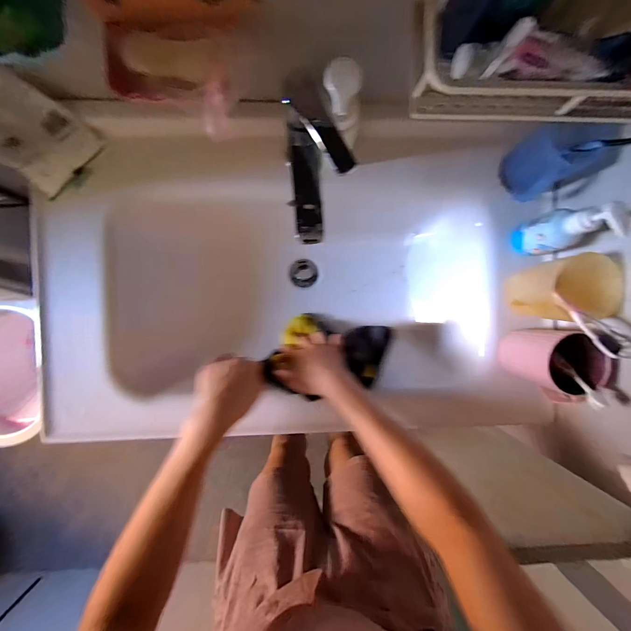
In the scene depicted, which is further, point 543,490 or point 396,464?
point 543,490

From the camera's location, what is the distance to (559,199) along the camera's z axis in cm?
45.8

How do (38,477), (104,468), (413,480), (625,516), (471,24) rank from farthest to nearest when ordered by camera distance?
(104,468) → (38,477) → (625,516) → (413,480) → (471,24)

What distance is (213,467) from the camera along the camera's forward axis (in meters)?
1.174

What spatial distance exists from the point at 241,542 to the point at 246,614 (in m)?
0.122

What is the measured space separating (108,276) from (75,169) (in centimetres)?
16.0

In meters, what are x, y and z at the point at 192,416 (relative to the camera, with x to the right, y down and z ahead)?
(-0.152, 0.124, 0.353)

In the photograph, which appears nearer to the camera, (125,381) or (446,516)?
(446,516)

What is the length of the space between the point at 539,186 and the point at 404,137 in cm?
22.0

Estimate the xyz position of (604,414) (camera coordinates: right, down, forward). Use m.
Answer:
(0.397, 0.135, 0.393)

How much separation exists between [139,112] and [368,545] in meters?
0.778

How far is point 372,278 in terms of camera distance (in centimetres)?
58.2

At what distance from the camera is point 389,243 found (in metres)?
0.560

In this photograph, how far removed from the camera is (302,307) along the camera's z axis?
0.605 metres

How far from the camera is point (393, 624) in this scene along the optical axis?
13.51 inches

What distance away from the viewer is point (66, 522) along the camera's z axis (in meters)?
1.338

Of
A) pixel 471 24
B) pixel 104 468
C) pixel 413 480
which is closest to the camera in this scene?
pixel 471 24

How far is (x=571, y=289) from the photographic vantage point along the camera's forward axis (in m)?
0.404

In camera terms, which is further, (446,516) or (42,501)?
(42,501)

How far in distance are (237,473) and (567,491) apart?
1113mm

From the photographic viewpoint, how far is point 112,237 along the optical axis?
0.453 metres

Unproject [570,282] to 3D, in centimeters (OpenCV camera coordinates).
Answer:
(36.0, -4.6, 40.4)
